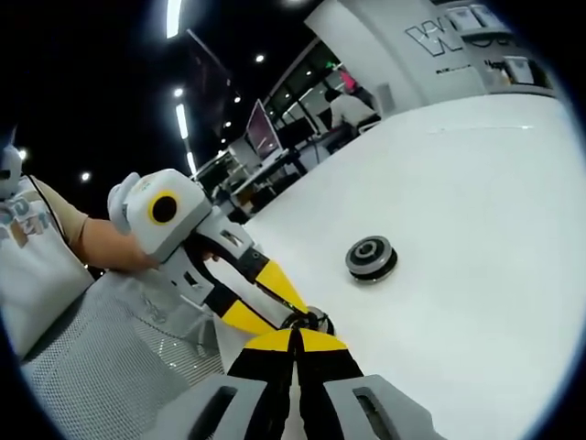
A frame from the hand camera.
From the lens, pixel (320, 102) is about 318 cm away.
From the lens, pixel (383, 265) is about 14 cm away.
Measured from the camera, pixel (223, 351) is 18 cm away.
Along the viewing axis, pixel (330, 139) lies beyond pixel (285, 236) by 156 cm.
